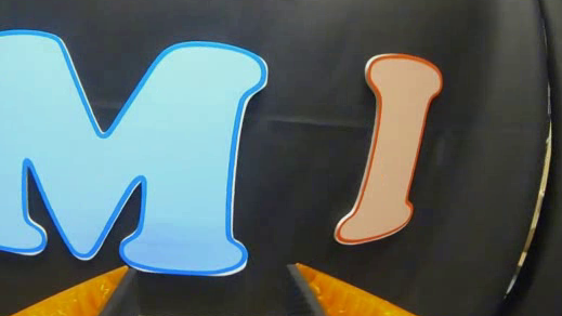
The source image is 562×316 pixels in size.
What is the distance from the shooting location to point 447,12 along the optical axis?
0.457 m

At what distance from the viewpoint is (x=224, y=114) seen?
0.351 metres

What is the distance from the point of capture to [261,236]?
401mm

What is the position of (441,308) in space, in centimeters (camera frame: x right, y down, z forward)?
(32.9, 33.7, 56.6)

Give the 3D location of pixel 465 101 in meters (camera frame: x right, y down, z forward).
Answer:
(0.300, -0.092, 0.491)

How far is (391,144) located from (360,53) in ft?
0.461

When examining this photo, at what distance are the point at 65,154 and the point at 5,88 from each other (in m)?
0.110

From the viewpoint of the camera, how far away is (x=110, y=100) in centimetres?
31.5

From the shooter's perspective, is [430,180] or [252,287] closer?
[252,287]

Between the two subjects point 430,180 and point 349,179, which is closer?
point 349,179

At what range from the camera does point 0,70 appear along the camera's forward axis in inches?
10.47

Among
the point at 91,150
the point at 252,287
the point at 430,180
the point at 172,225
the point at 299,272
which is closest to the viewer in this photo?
the point at 299,272

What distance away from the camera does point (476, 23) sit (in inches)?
18.96

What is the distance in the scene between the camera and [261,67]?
1.172 feet

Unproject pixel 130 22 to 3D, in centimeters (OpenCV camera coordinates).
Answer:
(-15.6, -16.4, 31.3)

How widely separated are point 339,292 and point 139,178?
0.868 ft

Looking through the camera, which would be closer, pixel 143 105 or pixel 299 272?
pixel 299 272

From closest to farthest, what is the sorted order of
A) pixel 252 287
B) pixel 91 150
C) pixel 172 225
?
pixel 91 150 < pixel 172 225 < pixel 252 287

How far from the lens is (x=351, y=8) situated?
397 mm

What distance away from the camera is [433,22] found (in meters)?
0.448

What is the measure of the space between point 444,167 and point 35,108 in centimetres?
55.9

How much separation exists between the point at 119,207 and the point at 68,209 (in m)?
0.058

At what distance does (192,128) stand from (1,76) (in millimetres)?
225
